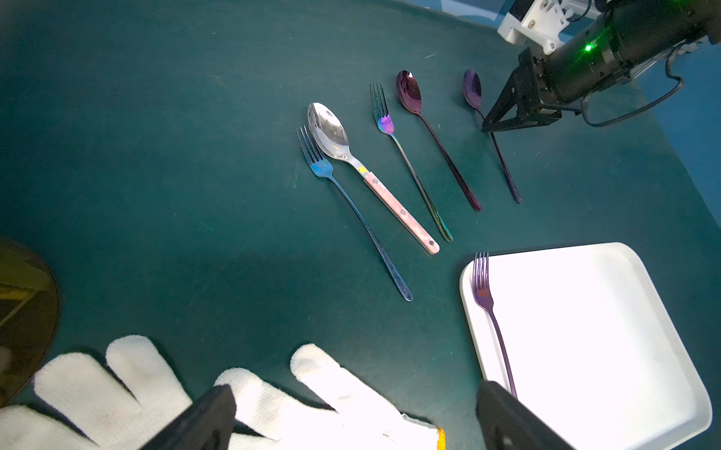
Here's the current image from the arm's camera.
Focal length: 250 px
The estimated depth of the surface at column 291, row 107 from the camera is 30.2 centimetres.
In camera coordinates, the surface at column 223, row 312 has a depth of 21.6 centimetres.
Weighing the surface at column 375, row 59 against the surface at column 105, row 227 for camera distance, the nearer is the surface at column 105, row 227.
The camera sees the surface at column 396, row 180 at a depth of 30.6 centimetres.
